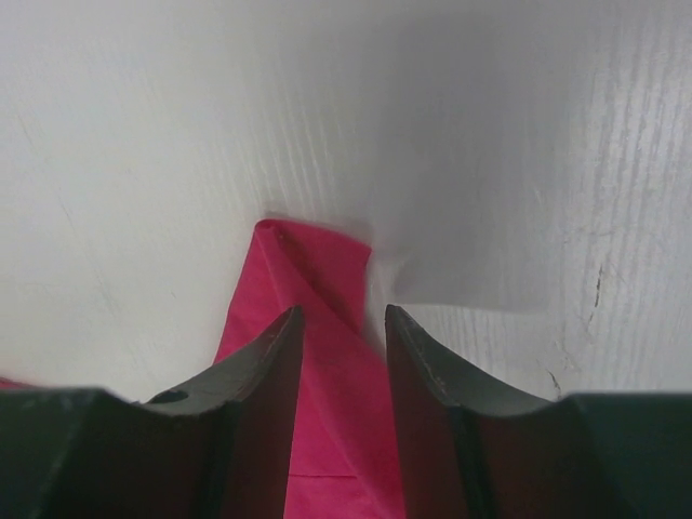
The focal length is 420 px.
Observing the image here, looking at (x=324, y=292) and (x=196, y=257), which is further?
(x=196, y=257)

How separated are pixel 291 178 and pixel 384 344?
2.92 inches

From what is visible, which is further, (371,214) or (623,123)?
(371,214)

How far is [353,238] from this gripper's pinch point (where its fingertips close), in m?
0.027

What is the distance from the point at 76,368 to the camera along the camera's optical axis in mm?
276

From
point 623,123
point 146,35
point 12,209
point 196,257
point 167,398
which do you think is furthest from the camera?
point 12,209

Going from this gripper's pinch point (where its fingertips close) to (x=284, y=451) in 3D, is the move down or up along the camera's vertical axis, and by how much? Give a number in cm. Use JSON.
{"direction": "down", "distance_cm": 3.1}

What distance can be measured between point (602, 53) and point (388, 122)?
0.187 feet

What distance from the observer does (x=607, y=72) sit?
0.341 feet

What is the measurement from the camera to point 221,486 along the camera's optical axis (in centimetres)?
6.2

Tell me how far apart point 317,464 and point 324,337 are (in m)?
0.087

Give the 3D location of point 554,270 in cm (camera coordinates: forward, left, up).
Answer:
(13.2, -6.4, -0.2)

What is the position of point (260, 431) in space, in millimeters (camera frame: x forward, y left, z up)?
(78, 17, -31)

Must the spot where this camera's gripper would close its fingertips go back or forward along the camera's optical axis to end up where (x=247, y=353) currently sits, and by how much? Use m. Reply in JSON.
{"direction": "back", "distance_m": 0.051}

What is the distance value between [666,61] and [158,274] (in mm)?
201

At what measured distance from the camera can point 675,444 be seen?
0.103 ft

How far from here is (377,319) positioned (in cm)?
16.6

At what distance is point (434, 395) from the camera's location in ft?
0.243

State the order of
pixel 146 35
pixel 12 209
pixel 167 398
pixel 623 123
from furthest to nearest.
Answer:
pixel 12 209
pixel 146 35
pixel 623 123
pixel 167 398

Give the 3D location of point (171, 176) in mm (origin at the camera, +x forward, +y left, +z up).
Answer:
(169, 72, 35)

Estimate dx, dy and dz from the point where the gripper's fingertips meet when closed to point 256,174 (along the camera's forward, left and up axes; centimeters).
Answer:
(0.5, 3.3, 5.0)

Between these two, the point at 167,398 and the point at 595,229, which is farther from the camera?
the point at 595,229

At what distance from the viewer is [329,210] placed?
150 millimetres

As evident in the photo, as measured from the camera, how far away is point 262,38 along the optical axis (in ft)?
0.426

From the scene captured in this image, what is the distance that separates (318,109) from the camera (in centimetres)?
13.4

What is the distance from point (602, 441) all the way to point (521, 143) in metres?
0.103

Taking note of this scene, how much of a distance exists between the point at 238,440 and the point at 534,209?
0.104m
